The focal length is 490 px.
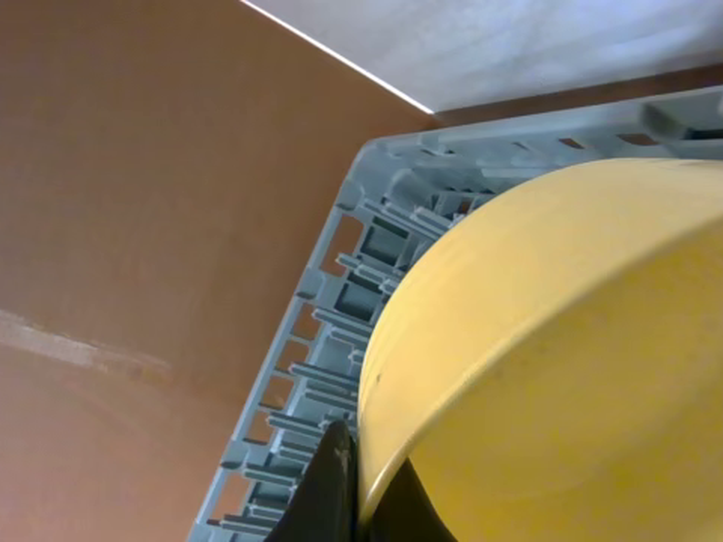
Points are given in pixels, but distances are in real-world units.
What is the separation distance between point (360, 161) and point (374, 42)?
0.12 m

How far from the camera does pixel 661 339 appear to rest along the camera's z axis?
0.418 feet

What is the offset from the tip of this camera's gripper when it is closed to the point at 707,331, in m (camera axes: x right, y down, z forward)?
(0.089, -0.018, 0.029)

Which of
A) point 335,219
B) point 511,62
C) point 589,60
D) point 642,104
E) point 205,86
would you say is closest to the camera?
point 642,104

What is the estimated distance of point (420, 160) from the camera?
0.41 meters

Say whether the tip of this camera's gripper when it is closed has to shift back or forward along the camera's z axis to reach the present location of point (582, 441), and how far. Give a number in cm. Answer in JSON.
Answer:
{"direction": "forward", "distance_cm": 4.4}

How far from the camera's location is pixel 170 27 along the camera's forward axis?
50.3 centimetres

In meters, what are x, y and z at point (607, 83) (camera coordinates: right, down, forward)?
(0.181, -0.138, 0.356)

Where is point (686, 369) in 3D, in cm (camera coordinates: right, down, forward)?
(8.8, 2.7, 13.0)

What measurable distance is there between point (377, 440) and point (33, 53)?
563mm

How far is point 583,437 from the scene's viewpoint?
5.48 inches

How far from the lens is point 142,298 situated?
1.791 feet

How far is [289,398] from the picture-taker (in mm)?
497

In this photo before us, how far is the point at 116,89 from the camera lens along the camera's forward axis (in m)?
0.50

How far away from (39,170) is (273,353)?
0.30m

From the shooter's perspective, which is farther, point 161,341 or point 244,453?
point 161,341

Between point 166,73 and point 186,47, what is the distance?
34mm

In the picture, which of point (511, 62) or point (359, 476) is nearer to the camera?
point (359, 476)

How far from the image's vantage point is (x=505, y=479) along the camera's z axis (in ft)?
0.46

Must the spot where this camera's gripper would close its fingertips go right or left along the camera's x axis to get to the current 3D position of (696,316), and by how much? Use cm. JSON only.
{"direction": "right", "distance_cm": 8.5}

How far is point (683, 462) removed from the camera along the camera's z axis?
0.13 metres

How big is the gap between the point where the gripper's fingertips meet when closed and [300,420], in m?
0.42

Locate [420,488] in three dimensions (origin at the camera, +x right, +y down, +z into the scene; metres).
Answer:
(0.008, 0.030, 0.067)

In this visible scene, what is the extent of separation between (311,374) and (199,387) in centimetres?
17.5

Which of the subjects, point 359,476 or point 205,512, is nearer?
point 359,476

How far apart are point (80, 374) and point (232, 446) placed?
19.9 cm

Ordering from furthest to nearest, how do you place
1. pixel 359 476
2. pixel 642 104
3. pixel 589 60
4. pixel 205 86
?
pixel 205 86 > pixel 589 60 > pixel 642 104 > pixel 359 476
